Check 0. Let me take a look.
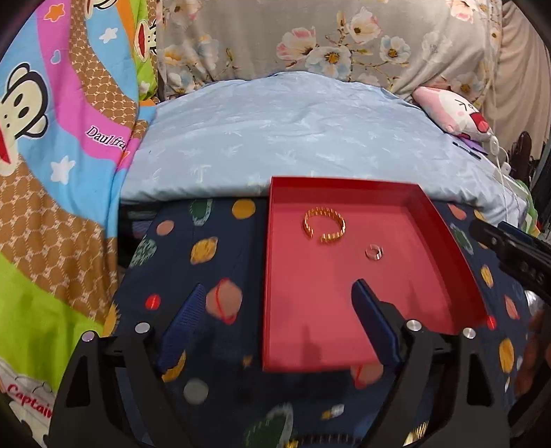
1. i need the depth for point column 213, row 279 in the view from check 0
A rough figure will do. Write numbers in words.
Twenty-four centimetres.
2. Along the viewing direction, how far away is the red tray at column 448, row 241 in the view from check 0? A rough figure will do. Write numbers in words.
Twenty-two centimetres.
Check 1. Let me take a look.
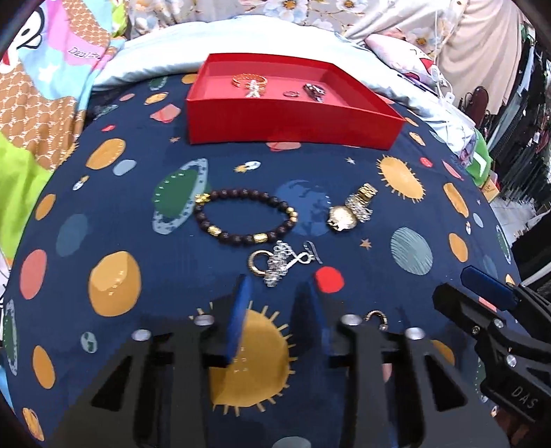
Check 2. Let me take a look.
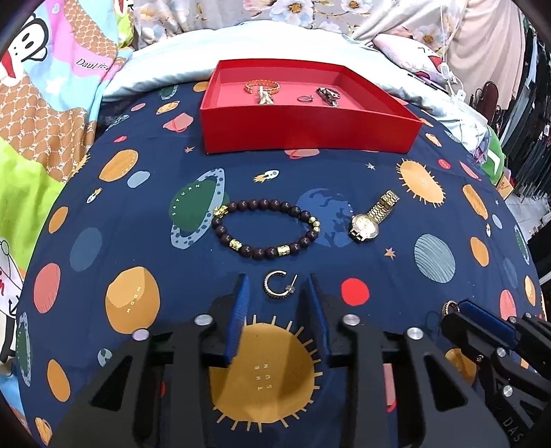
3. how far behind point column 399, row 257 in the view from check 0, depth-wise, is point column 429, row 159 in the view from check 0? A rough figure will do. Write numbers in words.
Fifteen centimetres.
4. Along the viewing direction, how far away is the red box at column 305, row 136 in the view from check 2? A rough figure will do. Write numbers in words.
Nineteen centimetres.
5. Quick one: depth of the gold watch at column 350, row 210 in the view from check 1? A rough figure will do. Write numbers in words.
Seventeen centimetres.
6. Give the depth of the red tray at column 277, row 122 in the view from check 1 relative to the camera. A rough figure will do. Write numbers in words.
Nineteen centimetres.
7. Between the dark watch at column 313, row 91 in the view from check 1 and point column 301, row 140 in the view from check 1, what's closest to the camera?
Point column 301, row 140 in the view from check 1.
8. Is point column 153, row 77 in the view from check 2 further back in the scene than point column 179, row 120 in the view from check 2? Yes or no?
Yes.
